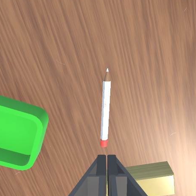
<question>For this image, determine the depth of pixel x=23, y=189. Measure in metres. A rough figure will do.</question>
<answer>The depth is 0.32 m.</answer>
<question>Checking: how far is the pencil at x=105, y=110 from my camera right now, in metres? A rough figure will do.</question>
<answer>About 0.26 m.</answer>
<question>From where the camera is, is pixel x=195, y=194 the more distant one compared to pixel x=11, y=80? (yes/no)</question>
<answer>yes</answer>
